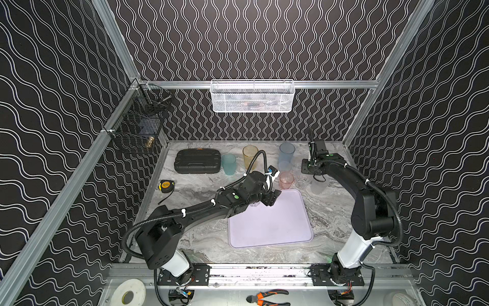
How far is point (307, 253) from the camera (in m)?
0.81
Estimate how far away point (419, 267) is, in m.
0.72
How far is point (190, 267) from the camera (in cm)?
64.9
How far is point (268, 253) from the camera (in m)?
0.81
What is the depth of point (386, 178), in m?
0.91
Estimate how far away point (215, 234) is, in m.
0.86
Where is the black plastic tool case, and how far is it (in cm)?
(188, 161), 104.0 cm
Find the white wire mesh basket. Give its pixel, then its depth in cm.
(259, 99), 62.2 cm
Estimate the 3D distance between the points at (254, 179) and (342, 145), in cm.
87.2
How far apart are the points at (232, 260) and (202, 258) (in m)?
0.13
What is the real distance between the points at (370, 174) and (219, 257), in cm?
88.0
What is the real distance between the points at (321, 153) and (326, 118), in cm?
48.5
